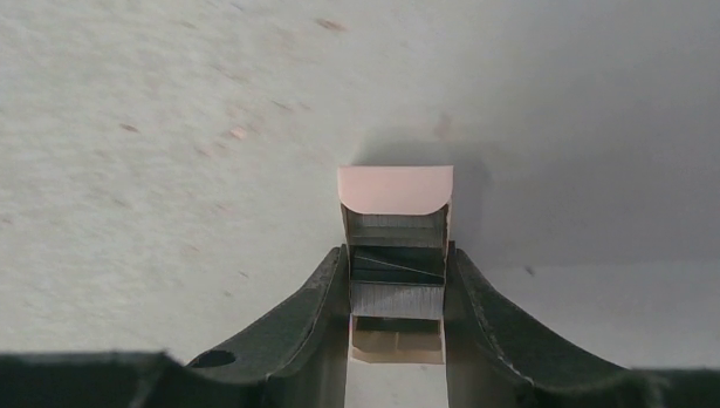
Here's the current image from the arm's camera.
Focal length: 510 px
real distance the staples at (398, 300) to the small open box at (396, 187) ... 3.9 centimeters.
the staples at (398, 300) depth ... 14.5 centimeters.
the surface at (379, 15) depth (from camera) ... 11.8 centimeters.
sensor-to-small open box at (396, 187) distance ... 12.2 centimeters.
